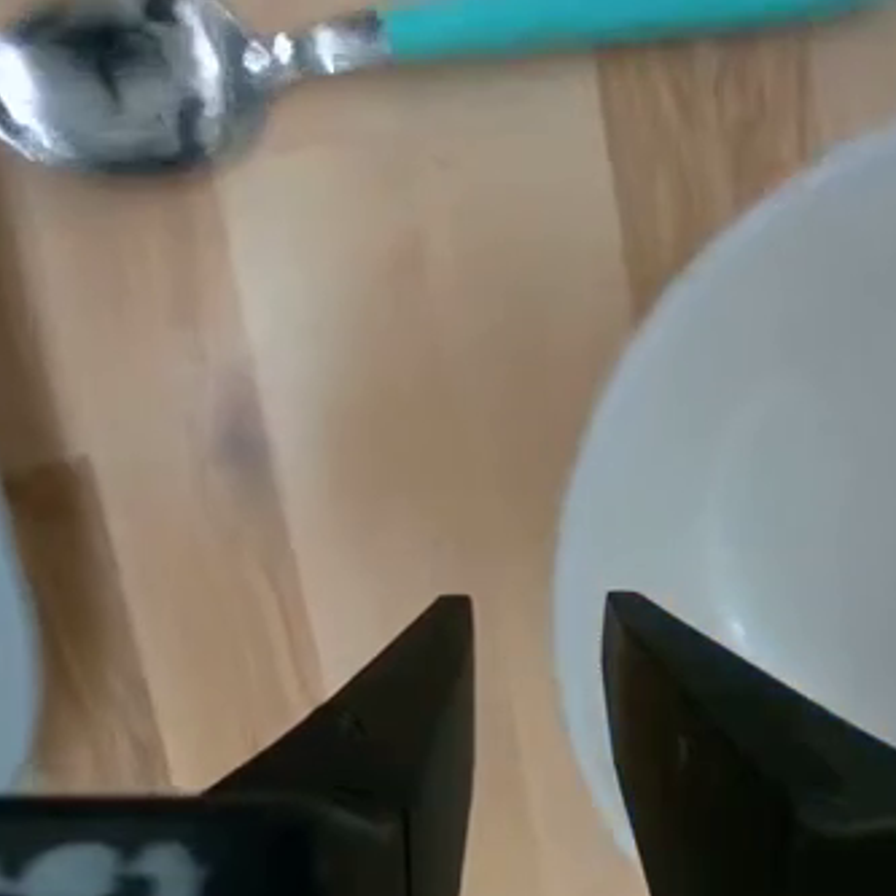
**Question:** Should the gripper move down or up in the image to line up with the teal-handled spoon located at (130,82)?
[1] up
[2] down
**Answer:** [1] up

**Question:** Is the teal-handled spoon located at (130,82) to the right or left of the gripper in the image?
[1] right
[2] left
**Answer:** [2] left

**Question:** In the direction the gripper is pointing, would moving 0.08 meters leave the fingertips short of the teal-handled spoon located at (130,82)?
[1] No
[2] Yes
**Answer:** [2] Yes

